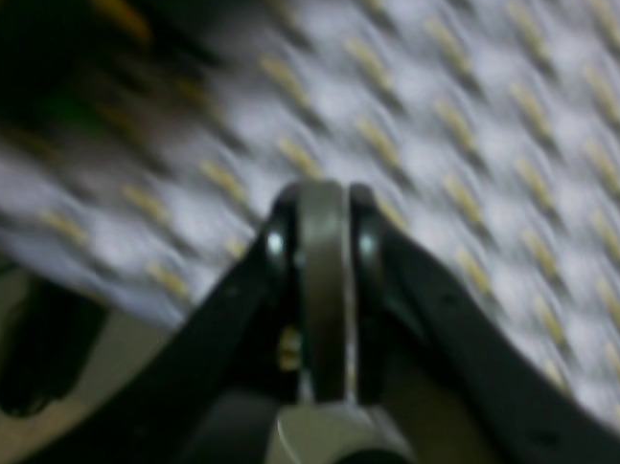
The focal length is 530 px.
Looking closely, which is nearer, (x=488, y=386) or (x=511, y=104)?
(x=488, y=386)

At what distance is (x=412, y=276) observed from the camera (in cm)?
8.6

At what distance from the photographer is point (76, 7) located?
0.549ft

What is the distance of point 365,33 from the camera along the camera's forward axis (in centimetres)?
17.3

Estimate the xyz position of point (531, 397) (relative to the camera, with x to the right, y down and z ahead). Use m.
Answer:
(0.026, 0.020, 0.060)

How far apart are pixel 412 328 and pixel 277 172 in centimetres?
10.8

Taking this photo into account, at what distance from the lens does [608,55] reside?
178mm

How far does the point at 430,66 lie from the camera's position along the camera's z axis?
175 millimetres

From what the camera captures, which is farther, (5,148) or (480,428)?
(5,148)

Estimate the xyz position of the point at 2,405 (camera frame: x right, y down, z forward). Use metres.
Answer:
(-0.506, 0.288, 0.882)

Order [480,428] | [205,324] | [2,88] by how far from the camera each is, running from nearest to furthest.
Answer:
[480,428]
[205,324]
[2,88]

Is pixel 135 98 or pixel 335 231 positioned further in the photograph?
pixel 135 98

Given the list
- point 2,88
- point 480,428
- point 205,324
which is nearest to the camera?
point 480,428

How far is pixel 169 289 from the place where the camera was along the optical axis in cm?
18.0

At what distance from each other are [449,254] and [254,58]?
9.3 centimetres

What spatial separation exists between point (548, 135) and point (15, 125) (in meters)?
0.175

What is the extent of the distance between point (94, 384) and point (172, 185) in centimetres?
82.5

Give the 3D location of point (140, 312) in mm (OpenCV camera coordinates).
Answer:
(-57, 28, 181)

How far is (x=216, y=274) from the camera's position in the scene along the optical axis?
0.180 metres

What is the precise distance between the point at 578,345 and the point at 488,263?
50mm

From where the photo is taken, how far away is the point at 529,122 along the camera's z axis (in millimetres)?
180

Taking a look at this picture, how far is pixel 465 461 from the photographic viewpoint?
6.4cm

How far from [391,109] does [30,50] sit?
0.114 meters
